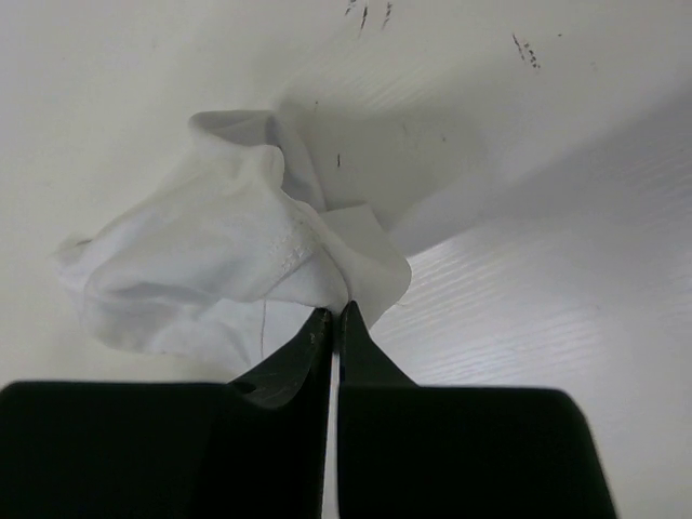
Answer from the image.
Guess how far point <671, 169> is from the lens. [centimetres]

Point <671, 169> sits about 19.2 centimetres away.

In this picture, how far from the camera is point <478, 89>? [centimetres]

Estimated at 21.7 centimetres.

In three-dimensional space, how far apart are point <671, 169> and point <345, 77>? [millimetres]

It comes to 172 millimetres.

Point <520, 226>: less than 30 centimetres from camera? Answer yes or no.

Yes

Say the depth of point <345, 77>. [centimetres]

That's 24.4 centimetres.

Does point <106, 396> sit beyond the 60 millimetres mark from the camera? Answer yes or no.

No

